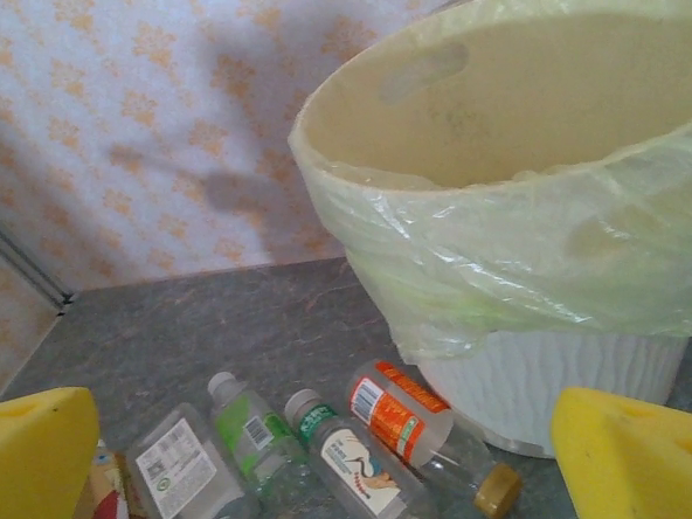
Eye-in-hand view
**Question:** The orange-labelled bottle @ (405, 410): still ahead of the fingertips after they advance 10 cm in the direction they face? Reply YES or NO.
**Answer:** YES.

**Question:** Based on the wrist camera, what up or down move of the end effector aligns it with the orange-labelled bottle @ (405, 410)?
**Answer:** 23 cm down.

**Question:** Tell me the sideways distance I'd have to cover to line up with the orange-labelled bottle @ (405, 410).
**Answer:** 7 cm right.

